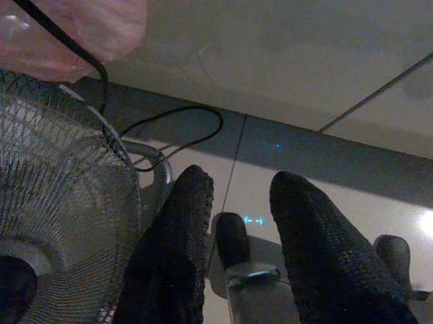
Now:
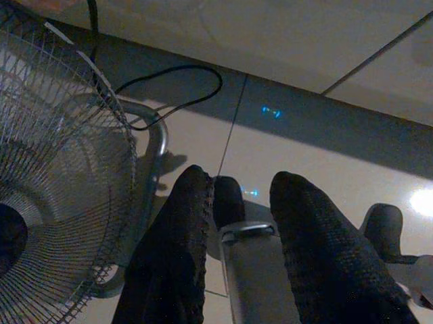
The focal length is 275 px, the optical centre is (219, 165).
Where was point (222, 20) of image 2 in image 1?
[222, 69]
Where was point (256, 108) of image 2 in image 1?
[256, 145]
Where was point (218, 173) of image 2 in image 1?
[222, 210]
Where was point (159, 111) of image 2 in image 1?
[163, 151]
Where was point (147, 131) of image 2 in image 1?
[152, 171]
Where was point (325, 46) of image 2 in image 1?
[318, 90]
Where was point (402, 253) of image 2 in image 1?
[413, 288]
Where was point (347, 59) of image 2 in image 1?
[340, 100]
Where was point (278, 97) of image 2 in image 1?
[277, 134]
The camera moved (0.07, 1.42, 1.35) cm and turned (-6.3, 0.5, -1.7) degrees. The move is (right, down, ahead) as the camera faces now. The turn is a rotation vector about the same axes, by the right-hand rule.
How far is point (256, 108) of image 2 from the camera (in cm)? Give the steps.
Match in image 1: (256, 145)
Lens distortion: small
Corrected for the turn = (256, 145) rotated by (6.3, -0.5, 1.7) degrees = (255, 115)
Shift in y = 115 - 108 = 7 px, too small to triangulate
Depth by eye ~ 59.3 cm
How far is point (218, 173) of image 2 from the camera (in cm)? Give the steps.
Match in image 1: (222, 210)
Lens distortion: small
Corrected for the turn = (222, 210) rotated by (6.3, -0.5, 1.7) degrees = (219, 179)
Shift in y = 179 - 173 = 6 px, too small to triangulate
Depth by eye ~ 59.7 cm
